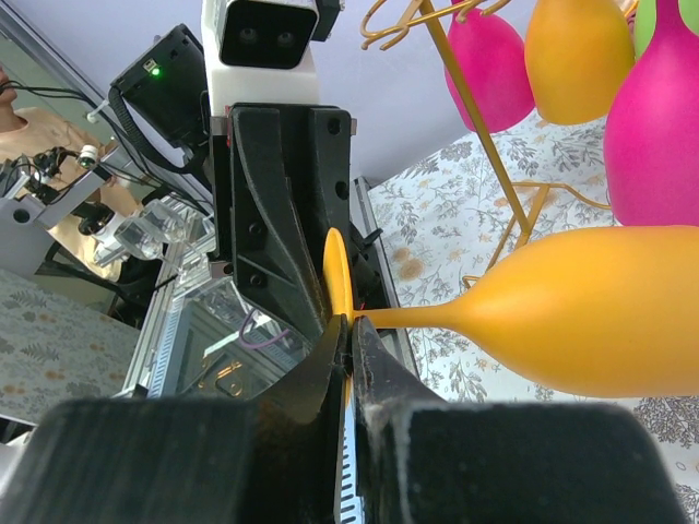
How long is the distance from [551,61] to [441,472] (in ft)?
1.27

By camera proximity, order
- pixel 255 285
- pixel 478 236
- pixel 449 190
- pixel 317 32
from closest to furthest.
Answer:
pixel 317 32, pixel 255 285, pixel 478 236, pixel 449 190

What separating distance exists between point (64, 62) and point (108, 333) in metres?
2.08

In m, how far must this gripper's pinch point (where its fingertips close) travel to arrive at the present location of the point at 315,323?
0.05

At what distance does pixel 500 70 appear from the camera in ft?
1.25

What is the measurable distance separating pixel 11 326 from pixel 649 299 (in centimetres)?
252.7

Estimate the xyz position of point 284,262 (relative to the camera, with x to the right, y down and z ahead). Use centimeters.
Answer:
(-3.4, -0.2, 21.2)

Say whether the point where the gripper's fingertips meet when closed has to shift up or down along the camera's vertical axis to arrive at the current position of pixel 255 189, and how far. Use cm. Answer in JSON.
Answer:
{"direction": "up", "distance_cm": 5.5}

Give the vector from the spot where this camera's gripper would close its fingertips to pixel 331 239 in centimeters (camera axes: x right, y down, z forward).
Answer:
(-0.8, -3.0, 2.7)

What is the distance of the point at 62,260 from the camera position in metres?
1.84

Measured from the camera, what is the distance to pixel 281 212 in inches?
8.05

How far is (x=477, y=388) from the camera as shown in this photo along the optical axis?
45.7cm

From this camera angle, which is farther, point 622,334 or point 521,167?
point 521,167

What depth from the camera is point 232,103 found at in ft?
0.70

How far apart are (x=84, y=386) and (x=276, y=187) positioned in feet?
7.70

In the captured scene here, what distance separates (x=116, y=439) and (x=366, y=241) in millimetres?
673

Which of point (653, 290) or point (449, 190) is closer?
point (653, 290)

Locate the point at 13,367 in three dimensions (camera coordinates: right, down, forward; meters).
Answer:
(-1.515, 0.448, 1.884)

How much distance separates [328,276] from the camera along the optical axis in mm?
191

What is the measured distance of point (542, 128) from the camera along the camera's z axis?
670 millimetres

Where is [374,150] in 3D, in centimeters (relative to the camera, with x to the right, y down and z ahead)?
(4.1, -23.0, 83.9)

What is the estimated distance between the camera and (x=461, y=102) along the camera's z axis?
1.308 ft

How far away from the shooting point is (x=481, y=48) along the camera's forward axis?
1.230 ft

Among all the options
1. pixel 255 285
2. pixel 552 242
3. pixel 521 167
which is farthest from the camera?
pixel 521 167

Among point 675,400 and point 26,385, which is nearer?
point 675,400

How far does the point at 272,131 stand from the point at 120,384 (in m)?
2.45

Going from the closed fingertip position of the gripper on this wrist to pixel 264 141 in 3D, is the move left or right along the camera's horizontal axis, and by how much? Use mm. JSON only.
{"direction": "left", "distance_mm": 42}
